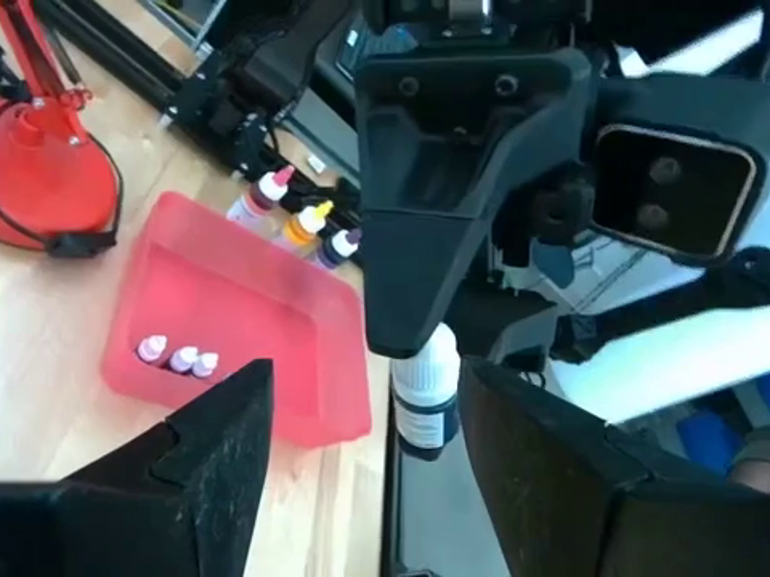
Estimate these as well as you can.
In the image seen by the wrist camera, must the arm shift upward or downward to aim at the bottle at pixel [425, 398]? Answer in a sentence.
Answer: Going by the hand-eye camera, the hand must shift toward the bottle at pixel [425, 398] down.
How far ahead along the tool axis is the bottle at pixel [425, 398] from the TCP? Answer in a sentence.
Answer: Moving straight along its axis, the tool tip reaches the level of the bottle at pixel [425, 398] after 0.8 inches.
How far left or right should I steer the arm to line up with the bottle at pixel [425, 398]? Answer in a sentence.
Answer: Lining my fingers up with the bottle at pixel [425, 398] takes a sideways move of 0.7 inches to the right.
